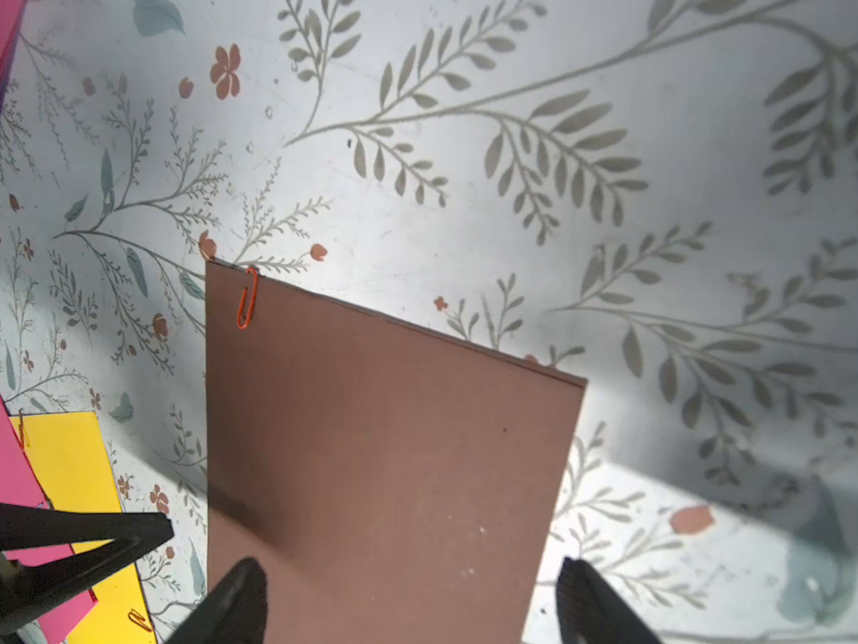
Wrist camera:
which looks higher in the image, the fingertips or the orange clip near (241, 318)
the orange clip near (241, 318)
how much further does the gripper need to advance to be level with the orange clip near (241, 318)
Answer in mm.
94 mm
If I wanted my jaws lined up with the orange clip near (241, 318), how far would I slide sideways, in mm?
70 mm left
